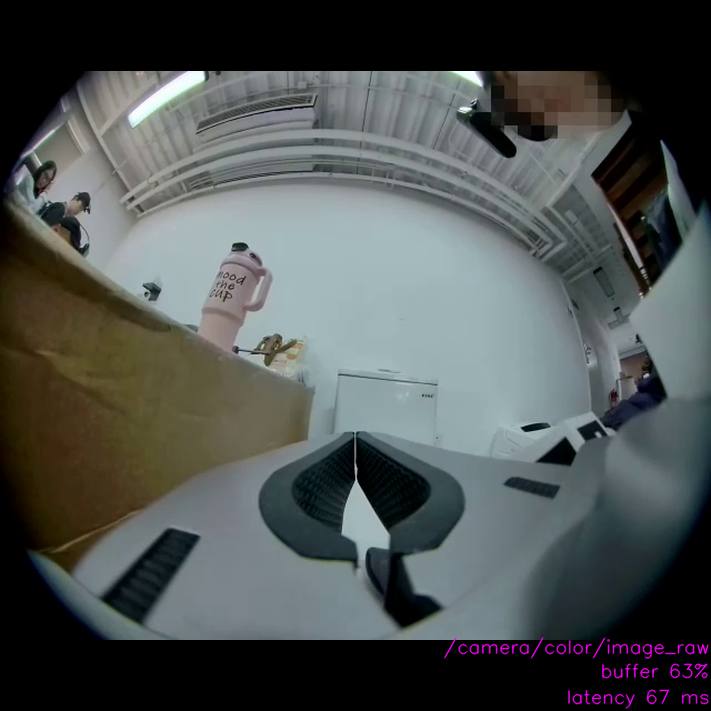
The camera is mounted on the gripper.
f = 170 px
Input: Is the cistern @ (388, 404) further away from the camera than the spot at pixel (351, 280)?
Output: Nope
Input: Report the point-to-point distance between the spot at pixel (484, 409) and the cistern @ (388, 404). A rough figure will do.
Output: 0.69 m
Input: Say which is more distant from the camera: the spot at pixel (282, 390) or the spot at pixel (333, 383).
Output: The spot at pixel (333, 383)
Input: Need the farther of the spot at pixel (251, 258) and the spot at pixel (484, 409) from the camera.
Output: The spot at pixel (484, 409)
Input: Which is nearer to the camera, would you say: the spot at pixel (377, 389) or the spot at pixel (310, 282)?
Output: The spot at pixel (377, 389)
